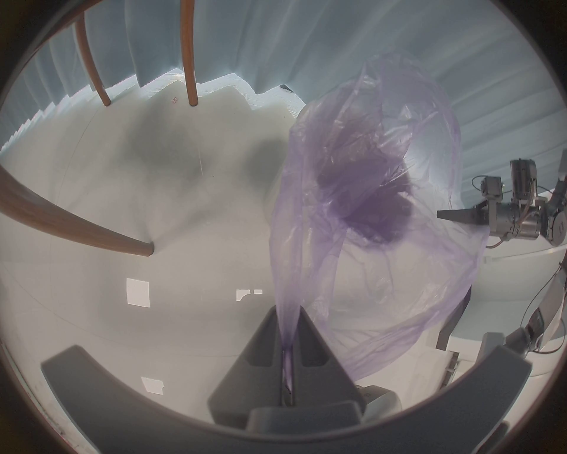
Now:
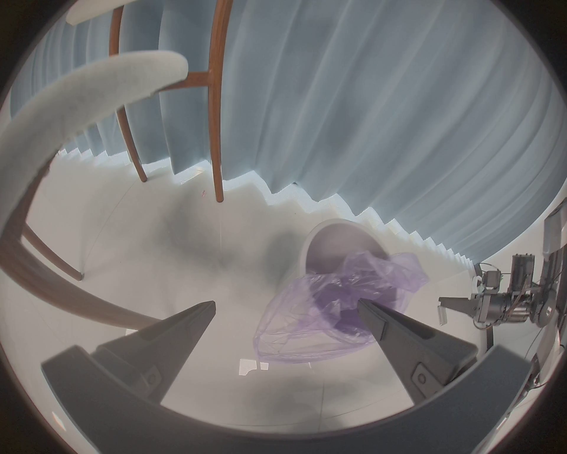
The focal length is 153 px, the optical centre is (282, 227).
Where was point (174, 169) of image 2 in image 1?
[140, 81]
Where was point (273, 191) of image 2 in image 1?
[257, 92]
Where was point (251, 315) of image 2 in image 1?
[235, 226]
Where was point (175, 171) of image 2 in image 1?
[142, 83]
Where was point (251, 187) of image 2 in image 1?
[231, 90]
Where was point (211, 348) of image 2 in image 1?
[193, 269]
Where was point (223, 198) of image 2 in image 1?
[197, 102]
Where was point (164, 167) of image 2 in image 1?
[129, 87]
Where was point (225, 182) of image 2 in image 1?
[199, 85]
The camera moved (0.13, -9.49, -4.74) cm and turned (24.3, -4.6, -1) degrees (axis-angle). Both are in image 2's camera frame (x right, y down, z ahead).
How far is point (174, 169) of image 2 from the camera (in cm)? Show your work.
Match in image 1: (140, 81)
Lens distortion: too large to triangulate
Depth ≈ 47.5 cm
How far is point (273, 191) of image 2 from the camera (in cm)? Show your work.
Match in image 1: (257, 92)
Lens distortion: too large to triangulate
Depth ≈ 57.1 cm
